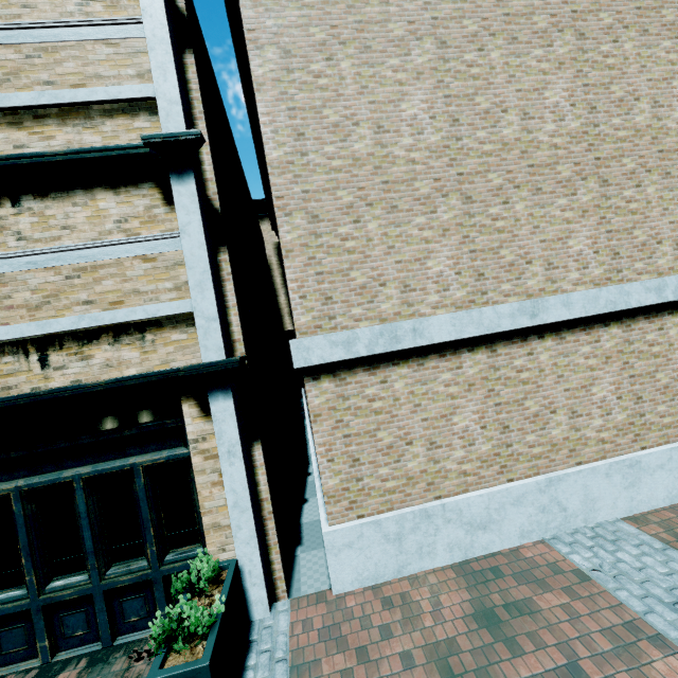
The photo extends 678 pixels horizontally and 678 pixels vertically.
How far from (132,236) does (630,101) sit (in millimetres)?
7769

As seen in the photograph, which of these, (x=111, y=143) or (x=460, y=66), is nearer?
(x=111, y=143)

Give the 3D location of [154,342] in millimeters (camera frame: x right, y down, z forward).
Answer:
(-2403, 48, 4406)

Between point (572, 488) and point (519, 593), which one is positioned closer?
point (519, 593)

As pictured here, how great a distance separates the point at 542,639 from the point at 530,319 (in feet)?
12.5

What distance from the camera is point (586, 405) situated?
525cm

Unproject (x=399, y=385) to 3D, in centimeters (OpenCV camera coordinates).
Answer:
(88, 66, 487)

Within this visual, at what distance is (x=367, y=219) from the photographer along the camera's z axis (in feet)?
15.9

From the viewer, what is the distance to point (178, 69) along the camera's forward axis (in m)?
4.52

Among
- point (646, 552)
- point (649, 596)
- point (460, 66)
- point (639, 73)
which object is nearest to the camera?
point (649, 596)

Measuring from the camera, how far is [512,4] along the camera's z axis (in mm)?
5152

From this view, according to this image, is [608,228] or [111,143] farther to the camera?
[608,228]

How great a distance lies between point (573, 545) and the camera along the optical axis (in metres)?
4.76

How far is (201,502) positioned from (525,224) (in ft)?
20.0

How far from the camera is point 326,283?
15.6ft

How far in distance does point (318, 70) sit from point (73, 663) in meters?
8.41

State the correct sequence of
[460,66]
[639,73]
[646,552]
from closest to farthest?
[646,552] → [460,66] → [639,73]

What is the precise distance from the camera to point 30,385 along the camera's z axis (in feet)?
13.8

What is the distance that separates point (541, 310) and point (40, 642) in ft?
26.6

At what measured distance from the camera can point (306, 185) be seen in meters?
4.73

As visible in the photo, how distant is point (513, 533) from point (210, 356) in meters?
4.99

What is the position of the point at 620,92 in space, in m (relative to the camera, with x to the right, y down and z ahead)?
(4.46, -3.91, 5.38)

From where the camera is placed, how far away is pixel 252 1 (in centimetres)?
465
